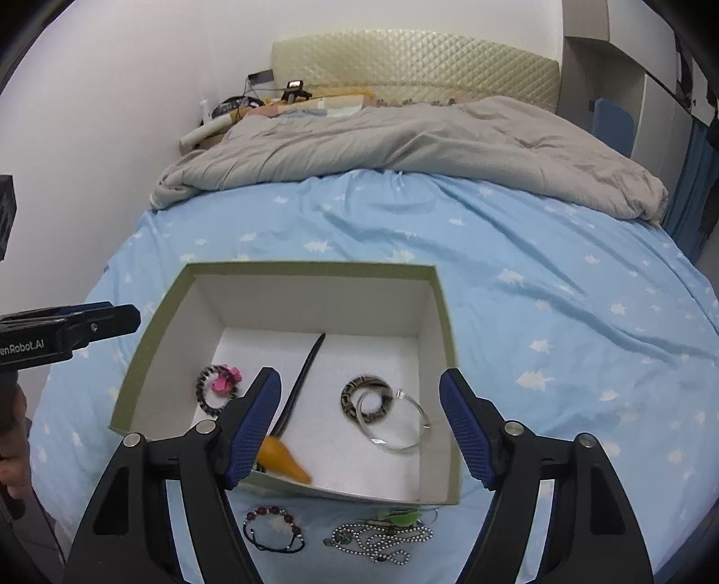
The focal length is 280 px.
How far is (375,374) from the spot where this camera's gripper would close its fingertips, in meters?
0.14

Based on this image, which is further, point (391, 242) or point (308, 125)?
point (308, 125)

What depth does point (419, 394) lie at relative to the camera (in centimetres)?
25.1

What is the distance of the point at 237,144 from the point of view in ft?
2.12

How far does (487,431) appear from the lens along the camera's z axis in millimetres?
71

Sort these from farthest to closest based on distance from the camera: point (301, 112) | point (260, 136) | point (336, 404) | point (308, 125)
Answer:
point (301, 112) → point (308, 125) → point (260, 136) → point (336, 404)

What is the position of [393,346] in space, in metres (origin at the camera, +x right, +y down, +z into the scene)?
(0.038, 0.050, 0.287)

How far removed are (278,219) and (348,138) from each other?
268mm

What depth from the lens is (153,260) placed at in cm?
42.6

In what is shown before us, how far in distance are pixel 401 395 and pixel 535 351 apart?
16.6cm

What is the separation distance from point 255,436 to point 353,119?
3.315 ft

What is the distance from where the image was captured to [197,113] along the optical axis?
3.748ft

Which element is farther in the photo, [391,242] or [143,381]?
[391,242]

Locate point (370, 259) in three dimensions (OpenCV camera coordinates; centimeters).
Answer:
(1.9, -5.5, 37.7)

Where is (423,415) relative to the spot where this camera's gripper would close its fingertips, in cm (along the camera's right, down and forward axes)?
(5.8, 6.8, 10.0)

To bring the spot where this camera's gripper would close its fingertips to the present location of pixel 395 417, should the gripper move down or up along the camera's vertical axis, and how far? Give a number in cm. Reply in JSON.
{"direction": "down", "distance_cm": 7.3}

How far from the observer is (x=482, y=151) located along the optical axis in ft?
1.64

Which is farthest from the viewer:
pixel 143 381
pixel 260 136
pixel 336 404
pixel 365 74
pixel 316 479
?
pixel 365 74

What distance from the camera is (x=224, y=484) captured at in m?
0.06

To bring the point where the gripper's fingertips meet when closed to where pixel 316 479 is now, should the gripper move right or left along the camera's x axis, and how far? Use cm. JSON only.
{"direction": "left", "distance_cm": 3.7}

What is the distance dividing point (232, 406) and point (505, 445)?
9.0 centimetres

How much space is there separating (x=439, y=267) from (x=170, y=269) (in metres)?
0.43

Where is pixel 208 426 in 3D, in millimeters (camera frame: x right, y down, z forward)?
(-46, 40, 71)

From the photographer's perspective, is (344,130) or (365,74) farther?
(365,74)

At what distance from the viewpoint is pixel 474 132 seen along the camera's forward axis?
621 mm

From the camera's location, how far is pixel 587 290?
314 millimetres

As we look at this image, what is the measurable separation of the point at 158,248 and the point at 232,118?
112.9cm
